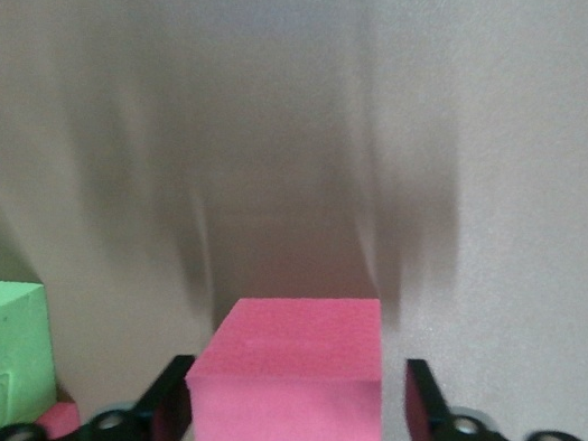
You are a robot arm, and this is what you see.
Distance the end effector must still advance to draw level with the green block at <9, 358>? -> 12 mm
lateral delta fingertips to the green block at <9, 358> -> left: 120 mm
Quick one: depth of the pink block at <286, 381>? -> 122 mm
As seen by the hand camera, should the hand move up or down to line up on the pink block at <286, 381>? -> up
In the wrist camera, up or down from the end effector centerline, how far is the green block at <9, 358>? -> up: 6 mm
